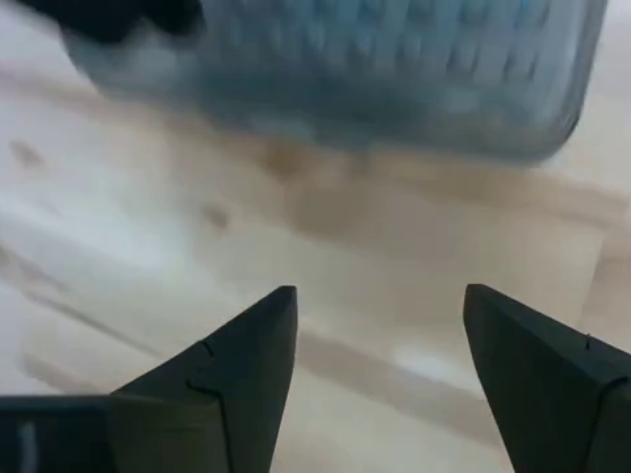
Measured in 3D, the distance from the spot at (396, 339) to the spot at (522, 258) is 6.7cm.
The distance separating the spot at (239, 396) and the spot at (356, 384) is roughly 14.8cm.
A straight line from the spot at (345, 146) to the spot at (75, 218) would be 16.6cm long.
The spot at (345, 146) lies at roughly 20.6cm from the camera.
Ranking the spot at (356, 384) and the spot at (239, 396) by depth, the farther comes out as the spot at (356, 384).
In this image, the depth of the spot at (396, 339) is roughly 19.7cm.
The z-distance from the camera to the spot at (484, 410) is 18.4cm.
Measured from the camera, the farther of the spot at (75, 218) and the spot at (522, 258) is the spot at (75, 218).
